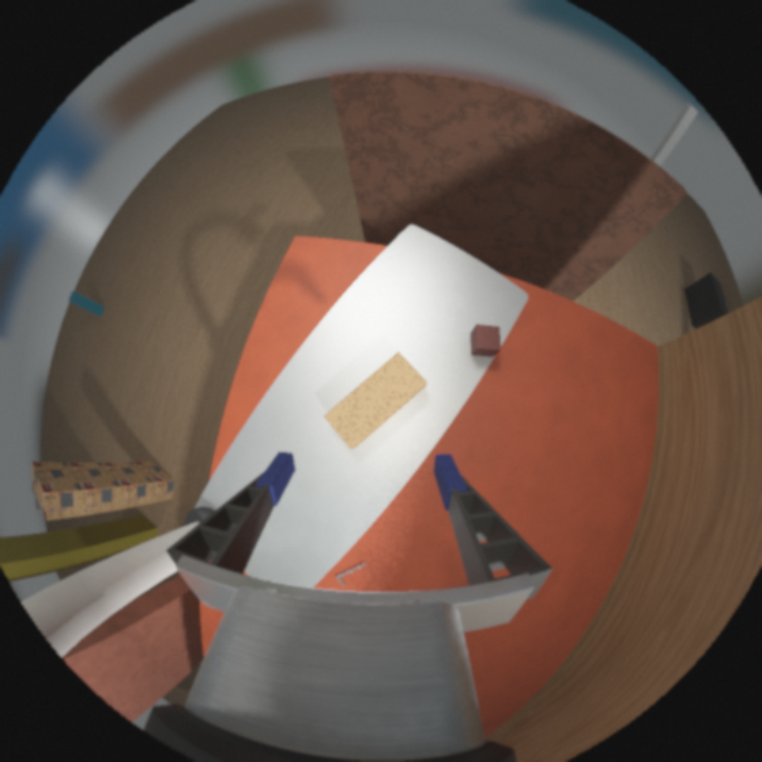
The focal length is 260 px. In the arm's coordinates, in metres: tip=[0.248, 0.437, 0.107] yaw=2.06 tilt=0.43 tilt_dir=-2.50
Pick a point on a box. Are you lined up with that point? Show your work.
Box: pixel (376, 400)
Going straight down, the gripper lands at: (385, 444)
Offset right in the image ≈ -0.007 m
Offset up in the image ≈ 0.050 m
Image right, in the arm's axes = (cos(yaw), sin(yaw)) = (cos(2.06), sin(2.06)) = (-0.470, 0.883)
Image up, in the arm's axes = (-sin(yaw), cos(yaw)) = (-0.883, -0.470)
Move = offset right × image right + offset up × image up = -0.007 × (-0.470, 0.883) + 0.050 × (-0.883, -0.470) = (-0.041, -0.030) m
New position = tip + move = (0.248, 0.437) + (-0.041, -0.030) = (0.207, 0.407) m
Distance to move = √((-0.041)² + (-0.030)²) = 0.051 m
Lined up (within 0.02 m)? 0.051 ≥ 0.02, so no
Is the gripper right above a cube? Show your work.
Cube: pixel (485, 340)
Going straight down, the gripper lands at: (385, 444)
Offset right in the image ≈ 0.122 m
Offset up in the image ≈ 0.119 m
Image right, in the arm's axes = (cos(yaw), sin(yaw)) = (cos(2.06), sin(2.06)) = (-0.470, 0.883)
Image up, in the arm's axes = (-sin(yaw), cos(yaw)) = (-0.883, -0.470)
Move = offset right × image right + offset up × image up = 0.122 × (-0.470, 0.883) + 0.119 × (-0.883, -0.470) = (-0.162, 0.052) m
New position = tip + move = (0.248, 0.437) + (-0.162, 0.052) = (0.086, 0.489) m
Distance to move = √((-0.162)² + 0.052²) = 0.170 m
Lined up (within 0.02 m)? 0.170 ≥ 0.02, so no
